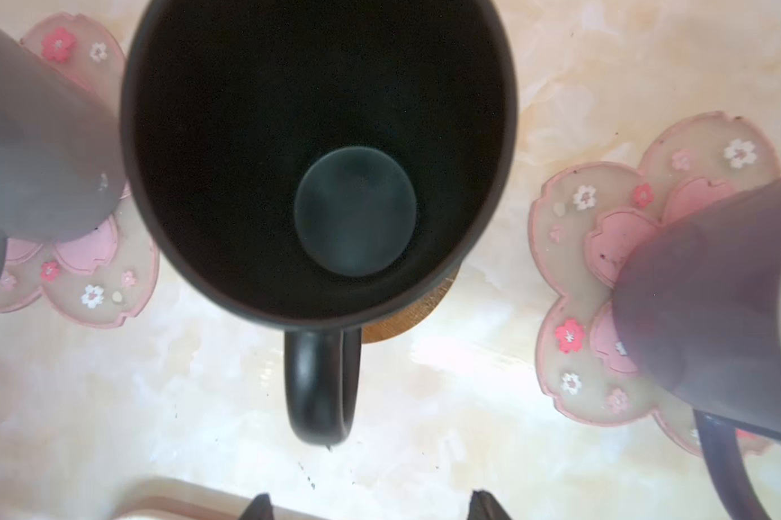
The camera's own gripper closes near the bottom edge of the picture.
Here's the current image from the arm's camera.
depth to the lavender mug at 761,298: 10.2 centimetres
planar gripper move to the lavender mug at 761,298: Right: 10.6 centimetres and up: 4.3 centimetres
